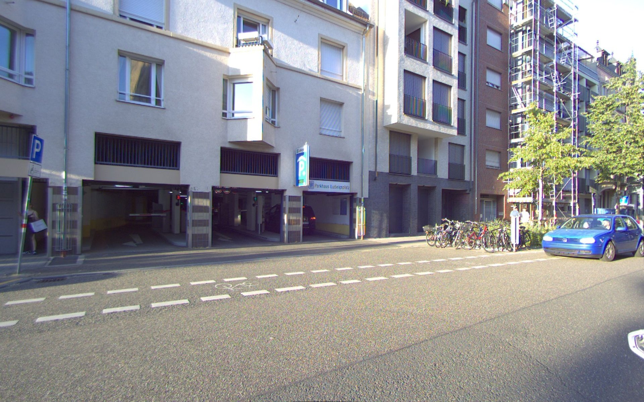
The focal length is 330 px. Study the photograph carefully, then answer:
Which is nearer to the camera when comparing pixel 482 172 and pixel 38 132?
pixel 38 132

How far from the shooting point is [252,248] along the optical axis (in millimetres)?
12098

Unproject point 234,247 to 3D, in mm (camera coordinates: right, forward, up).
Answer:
(-3307, 12117, -1547)

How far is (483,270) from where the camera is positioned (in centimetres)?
811

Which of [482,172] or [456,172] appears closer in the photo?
[456,172]

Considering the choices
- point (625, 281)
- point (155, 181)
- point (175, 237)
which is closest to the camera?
point (625, 281)

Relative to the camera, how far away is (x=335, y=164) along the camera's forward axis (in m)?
16.2

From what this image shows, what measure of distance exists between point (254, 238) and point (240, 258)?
480 centimetres

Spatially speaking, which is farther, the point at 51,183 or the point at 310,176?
the point at 310,176

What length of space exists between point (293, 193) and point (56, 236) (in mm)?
8286

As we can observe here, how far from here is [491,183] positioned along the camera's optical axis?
926 inches

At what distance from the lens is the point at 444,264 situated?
9072 millimetres

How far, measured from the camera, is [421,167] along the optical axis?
20.9 meters

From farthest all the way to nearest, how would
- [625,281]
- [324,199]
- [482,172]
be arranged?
1. [482,172]
2. [324,199]
3. [625,281]

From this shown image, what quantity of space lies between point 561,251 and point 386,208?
843 centimetres

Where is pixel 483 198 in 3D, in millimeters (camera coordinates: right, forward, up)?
(11587, 24009, 370)

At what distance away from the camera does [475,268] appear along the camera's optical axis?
27.8 feet

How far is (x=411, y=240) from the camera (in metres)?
15.8

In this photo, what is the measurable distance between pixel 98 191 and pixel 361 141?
15.3m

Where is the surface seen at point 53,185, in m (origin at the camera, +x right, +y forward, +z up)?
(-8.17, 9.98, 0.51)

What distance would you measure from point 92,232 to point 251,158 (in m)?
8.38

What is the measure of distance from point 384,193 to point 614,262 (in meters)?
10.0

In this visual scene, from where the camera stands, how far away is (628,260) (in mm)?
9603
